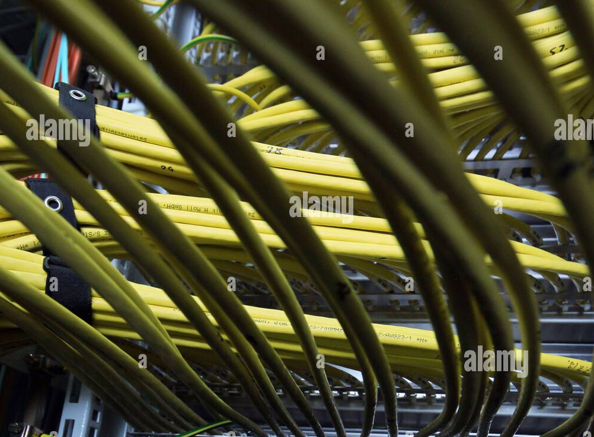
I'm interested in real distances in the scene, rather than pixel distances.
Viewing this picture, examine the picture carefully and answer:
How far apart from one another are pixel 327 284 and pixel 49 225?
0.59ft

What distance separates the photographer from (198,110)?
0.93ft

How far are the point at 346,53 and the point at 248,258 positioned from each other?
442 mm

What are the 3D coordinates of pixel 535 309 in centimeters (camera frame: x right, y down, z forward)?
(14, 5, 35)

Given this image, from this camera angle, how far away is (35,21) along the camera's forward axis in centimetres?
180

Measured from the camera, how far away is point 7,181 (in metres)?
0.38

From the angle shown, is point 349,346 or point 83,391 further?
point 83,391

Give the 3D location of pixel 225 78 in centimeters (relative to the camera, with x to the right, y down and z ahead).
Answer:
(-13, -25, 111)

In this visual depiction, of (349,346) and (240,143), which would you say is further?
(349,346)

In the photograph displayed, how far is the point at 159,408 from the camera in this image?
70 centimetres

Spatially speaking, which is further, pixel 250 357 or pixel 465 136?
pixel 465 136

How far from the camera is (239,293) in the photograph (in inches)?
31.9

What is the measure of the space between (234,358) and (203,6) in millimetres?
311

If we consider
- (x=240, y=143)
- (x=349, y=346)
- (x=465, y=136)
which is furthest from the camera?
(x=465, y=136)

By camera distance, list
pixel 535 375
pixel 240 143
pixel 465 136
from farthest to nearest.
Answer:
pixel 465 136, pixel 535 375, pixel 240 143

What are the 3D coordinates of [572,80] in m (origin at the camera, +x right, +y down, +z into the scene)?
(0.30, -0.15, 0.66)

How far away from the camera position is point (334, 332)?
57 cm

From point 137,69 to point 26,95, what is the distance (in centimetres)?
7

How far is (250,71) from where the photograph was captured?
0.95 meters

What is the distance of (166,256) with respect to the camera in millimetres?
477

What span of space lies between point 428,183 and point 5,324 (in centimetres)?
46

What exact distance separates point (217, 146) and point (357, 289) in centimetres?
48

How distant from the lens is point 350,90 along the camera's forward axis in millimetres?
250
